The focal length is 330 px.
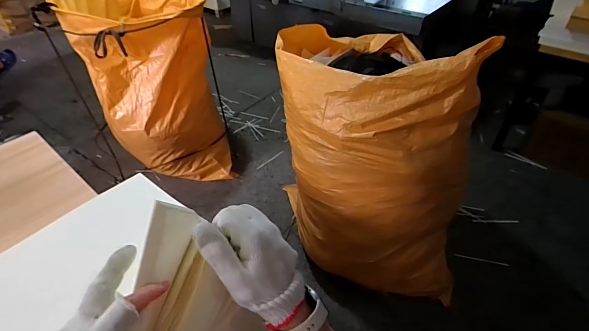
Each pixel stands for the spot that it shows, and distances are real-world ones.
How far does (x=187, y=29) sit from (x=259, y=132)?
0.96m

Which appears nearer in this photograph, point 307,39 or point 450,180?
point 450,180

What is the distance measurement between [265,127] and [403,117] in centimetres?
155.5

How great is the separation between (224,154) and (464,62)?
1435 millimetres

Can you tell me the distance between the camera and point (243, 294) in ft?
0.99

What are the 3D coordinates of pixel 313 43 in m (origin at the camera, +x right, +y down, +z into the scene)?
(0.090, -0.571, 1.523)

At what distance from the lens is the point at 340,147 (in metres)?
1.15

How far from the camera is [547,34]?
2.02m

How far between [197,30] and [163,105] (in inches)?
16.45

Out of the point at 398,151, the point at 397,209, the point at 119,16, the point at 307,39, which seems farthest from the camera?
the point at 119,16

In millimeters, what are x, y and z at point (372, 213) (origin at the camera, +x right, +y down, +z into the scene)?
(304, 188, 1273)

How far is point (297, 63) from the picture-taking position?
4.018ft

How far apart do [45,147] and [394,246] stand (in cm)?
134.5

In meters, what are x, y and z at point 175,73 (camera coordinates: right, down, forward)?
(-0.607, -0.470, 1.677)

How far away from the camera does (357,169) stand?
3.841 feet

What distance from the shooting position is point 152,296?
11.30 inches

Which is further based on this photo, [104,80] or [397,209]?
[104,80]

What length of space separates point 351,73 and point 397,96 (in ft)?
0.55

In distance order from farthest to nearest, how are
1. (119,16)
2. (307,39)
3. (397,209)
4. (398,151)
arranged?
(119,16) → (307,39) → (397,209) → (398,151)

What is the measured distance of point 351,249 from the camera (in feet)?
4.63

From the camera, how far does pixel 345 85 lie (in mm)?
1070

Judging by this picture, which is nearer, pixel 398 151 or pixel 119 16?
pixel 398 151

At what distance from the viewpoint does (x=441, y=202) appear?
1251mm
